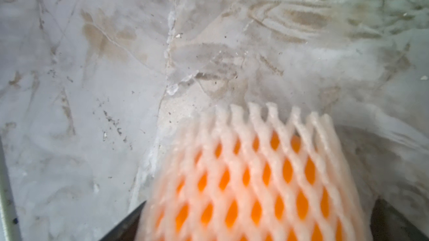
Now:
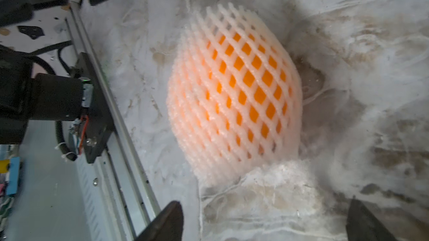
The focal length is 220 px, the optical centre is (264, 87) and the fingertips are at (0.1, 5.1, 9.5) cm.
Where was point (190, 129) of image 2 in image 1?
out of view
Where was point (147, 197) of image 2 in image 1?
out of view
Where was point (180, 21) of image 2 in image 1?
[152, 4]
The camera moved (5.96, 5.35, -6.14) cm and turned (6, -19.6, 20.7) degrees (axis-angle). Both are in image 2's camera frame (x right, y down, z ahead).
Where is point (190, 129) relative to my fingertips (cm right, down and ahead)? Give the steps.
In image 1: out of view, so can't triangulate
Depth ≈ 11.5 cm
Right of the camera = (x - centre x) · depth / focal length = (190 - 264) · 11.5 / 220 = -3.9 cm
Down from the camera = (y - centre y) · depth / focal length = (129 - 87) · 11.5 / 220 = 2.2 cm
Offset = (right, down, depth) - fingertips = (-3.9, 2.2, 11.5) - (0.1, 5.1, 9.5) = (-4.0, -2.9, 2.0) cm
Between the fingers? no
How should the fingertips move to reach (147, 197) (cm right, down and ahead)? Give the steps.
In image 1: out of view, so can't triangulate
Depth ≈ 23.5 cm
Right of the camera ≈ -12.5 cm
Down from the camera ≈ 11.1 cm
Offset = (right, down, depth) - fingertips = (-12.5, 11.1, 23.5) - (0.1, 5.1, 9.5) = (-12.6, 6.0, 14.0) cm
Between the fingers? no
